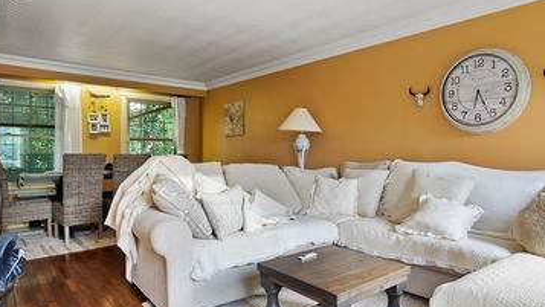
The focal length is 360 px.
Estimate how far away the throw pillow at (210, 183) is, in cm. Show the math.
Endpoints: (194, 187), (228, 187)
Actual size ~ 27.9 cm
Size in pixels = 228 - 194 = 34 px
Depth = focal length * actual size / size in pixels = 360 * 27.9 / 34 = 295.4 cm
